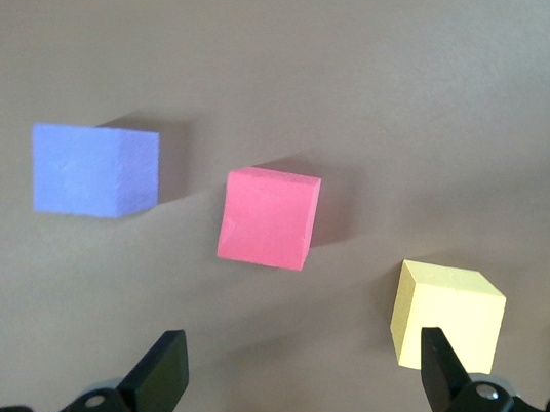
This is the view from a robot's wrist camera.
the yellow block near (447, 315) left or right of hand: right
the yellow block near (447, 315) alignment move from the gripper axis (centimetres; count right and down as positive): [9, 4]
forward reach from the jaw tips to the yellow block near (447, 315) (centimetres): 10
